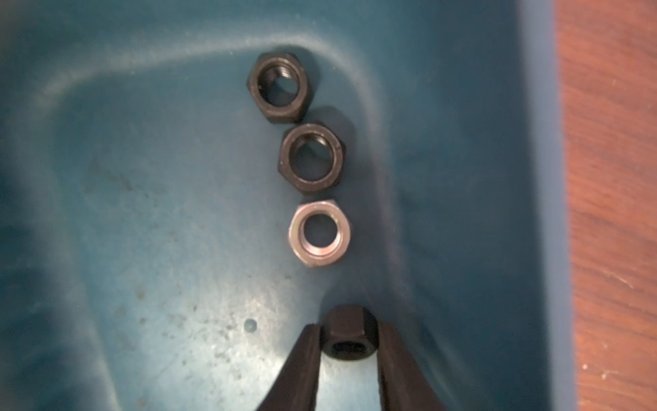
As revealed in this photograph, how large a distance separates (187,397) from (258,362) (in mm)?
36

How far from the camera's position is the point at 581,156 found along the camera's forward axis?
0.365ft

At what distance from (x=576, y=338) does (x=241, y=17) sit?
0.202m

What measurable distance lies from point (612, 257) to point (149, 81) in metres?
0.226

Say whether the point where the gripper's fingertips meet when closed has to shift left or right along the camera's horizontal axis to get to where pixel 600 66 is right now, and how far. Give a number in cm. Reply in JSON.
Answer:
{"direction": "right", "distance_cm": 11.9}

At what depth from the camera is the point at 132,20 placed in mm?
78

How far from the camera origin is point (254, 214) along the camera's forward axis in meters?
0.101

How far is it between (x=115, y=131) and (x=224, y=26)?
6.1cm

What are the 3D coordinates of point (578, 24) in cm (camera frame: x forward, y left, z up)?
(10.8, -11.2, 8.1)

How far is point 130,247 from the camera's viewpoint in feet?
0.324

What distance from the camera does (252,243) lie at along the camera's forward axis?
102mm

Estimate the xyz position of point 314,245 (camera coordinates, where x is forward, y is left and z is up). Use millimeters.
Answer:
(99, 11, -15)

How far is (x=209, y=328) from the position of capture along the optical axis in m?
0.103

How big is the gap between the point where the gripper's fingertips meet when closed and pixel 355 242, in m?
0.038

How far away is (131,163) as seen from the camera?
9.6 cm

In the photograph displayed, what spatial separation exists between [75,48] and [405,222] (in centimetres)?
13.4

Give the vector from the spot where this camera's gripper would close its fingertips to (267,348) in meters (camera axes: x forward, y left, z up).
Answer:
(0.011, 0.038, -0.009)

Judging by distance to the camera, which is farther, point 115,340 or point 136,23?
point 115,340

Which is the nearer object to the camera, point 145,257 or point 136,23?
point 136,23

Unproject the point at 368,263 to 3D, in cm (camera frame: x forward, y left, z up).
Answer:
(10.5, -1.3, -2.4)

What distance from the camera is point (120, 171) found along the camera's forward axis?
0.096 metres

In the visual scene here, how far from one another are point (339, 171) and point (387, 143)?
2.5 cm

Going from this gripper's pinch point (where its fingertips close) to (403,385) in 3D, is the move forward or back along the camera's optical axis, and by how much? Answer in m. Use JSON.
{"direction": "back", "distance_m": 0.032}

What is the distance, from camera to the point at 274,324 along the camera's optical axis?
4.12 inches
